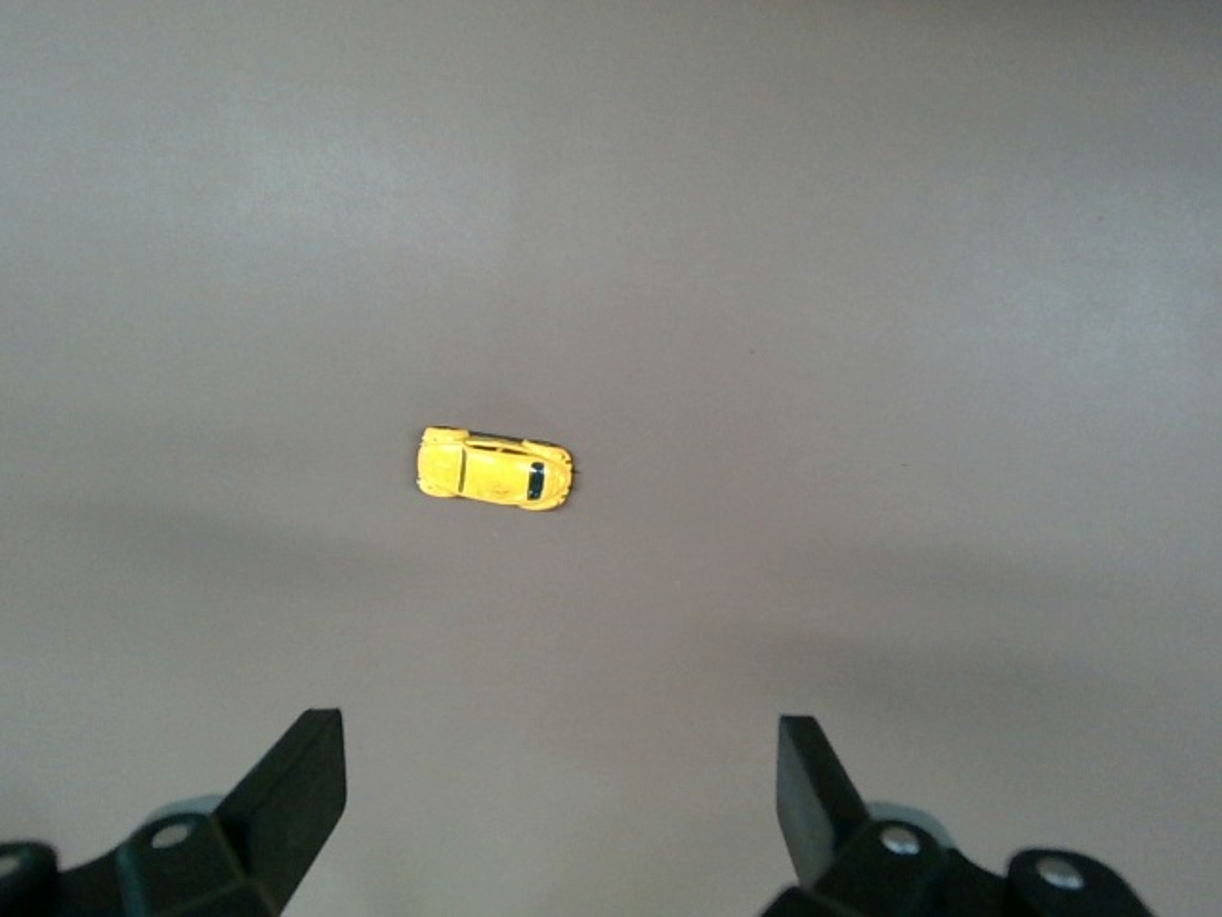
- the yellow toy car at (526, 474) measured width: 4.6 centimeters
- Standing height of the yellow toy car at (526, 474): 3.8 centimeters
